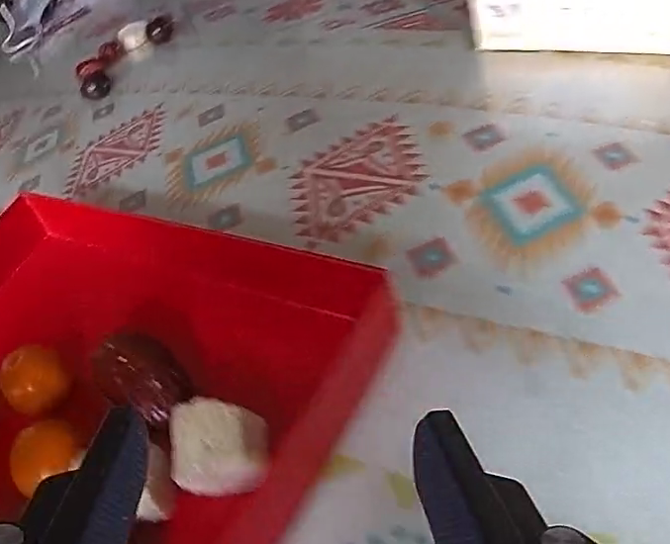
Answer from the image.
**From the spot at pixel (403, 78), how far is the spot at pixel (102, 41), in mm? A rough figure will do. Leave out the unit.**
372

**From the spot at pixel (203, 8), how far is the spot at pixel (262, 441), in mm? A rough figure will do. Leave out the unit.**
489

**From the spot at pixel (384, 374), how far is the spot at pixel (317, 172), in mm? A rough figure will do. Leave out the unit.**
135

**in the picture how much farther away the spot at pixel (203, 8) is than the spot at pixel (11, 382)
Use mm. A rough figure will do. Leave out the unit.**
323

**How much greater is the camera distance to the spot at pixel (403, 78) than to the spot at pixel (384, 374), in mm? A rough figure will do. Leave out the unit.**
140

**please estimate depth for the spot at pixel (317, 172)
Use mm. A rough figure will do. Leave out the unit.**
324

